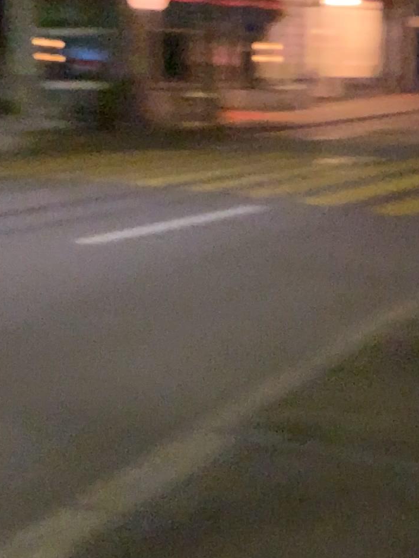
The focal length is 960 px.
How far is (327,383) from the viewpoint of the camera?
15.9 ft

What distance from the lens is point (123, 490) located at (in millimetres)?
3825

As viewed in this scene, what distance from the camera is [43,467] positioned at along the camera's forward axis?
4.17 meters

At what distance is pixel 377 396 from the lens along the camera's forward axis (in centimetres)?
464

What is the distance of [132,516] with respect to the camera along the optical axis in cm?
353

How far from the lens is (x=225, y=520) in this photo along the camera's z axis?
344 cm
